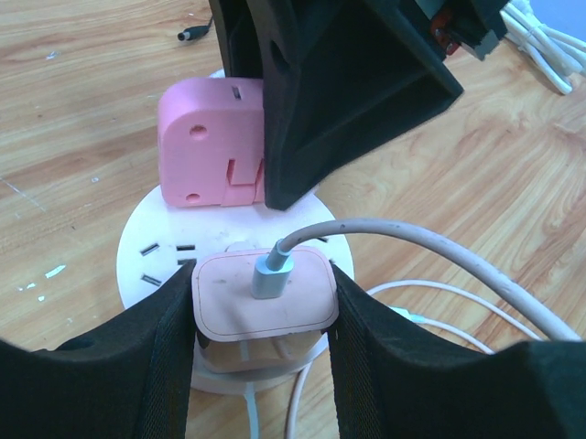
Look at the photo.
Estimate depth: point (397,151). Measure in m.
Approx. 0.290 m

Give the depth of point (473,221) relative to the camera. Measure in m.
Approx. 0.273 m

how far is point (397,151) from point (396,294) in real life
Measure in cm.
Approx. 11.6 cm

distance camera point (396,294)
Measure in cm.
Approx. 21.8 cm

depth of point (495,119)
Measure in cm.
Approx. 35.8 cm

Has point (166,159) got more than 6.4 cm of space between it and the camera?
Yes

